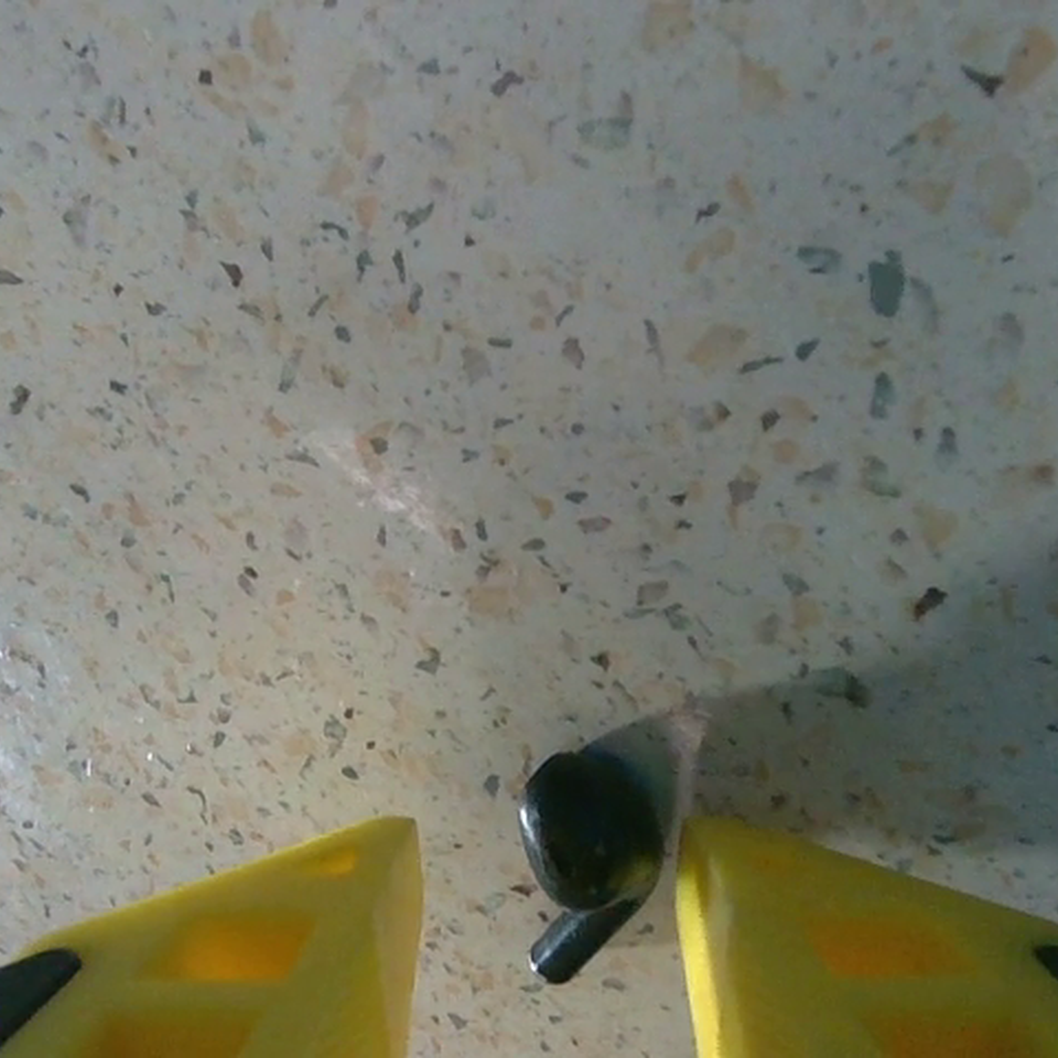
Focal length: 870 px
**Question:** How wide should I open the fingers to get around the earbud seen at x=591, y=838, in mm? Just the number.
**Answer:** 14

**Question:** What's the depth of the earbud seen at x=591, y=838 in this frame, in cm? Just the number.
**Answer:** 9

